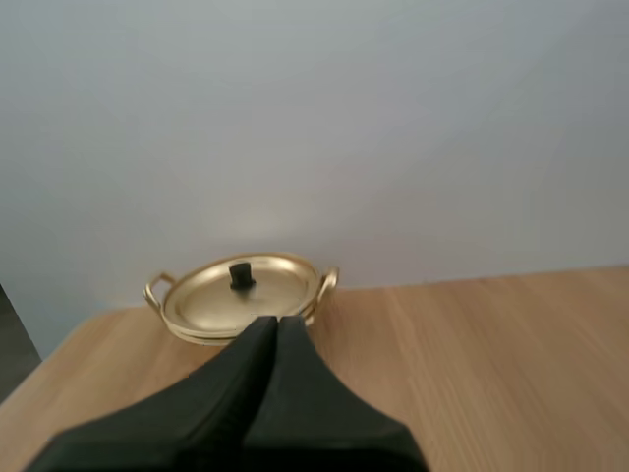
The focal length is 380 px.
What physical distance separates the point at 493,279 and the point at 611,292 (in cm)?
14.1

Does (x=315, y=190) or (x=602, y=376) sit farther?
(x=315, y=190)

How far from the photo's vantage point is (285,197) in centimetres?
48.0

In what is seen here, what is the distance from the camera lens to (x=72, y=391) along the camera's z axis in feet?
1.376

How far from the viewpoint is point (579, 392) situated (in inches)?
13.75

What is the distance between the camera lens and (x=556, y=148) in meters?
0.455

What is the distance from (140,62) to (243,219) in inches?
8.31

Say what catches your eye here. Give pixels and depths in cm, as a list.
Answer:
- pot [240,310]: 39.9 cm

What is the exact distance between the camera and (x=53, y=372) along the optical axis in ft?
1.491

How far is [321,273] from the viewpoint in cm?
52.3

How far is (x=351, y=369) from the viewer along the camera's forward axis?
0.410 meters

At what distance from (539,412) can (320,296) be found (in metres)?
0.226

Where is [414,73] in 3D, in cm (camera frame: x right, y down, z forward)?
(10.3, -18.1, 42.4)

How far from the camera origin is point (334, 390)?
0.236 ft

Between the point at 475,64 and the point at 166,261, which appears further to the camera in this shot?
the point at 166,261

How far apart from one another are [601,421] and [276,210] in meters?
0.387

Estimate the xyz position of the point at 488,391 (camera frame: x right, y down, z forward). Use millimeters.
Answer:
(159, 149, 361)
